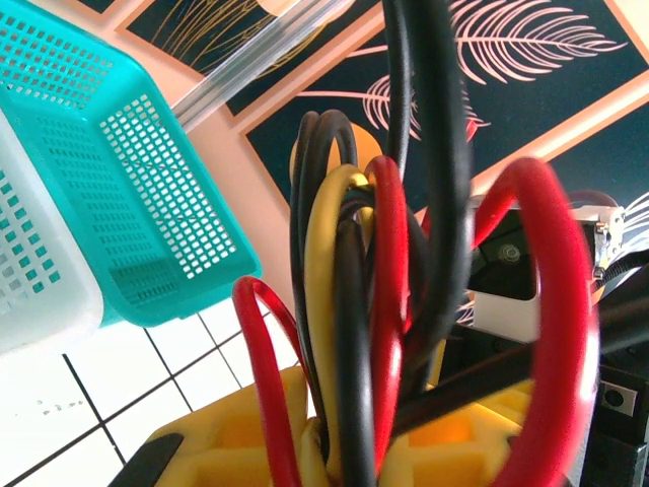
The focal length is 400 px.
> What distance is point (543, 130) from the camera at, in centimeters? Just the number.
66
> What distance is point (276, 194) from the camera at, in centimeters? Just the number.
79
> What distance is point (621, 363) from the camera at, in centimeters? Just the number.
20
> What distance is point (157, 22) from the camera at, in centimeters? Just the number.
58
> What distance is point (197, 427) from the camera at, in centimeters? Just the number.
7
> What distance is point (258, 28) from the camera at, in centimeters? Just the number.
71
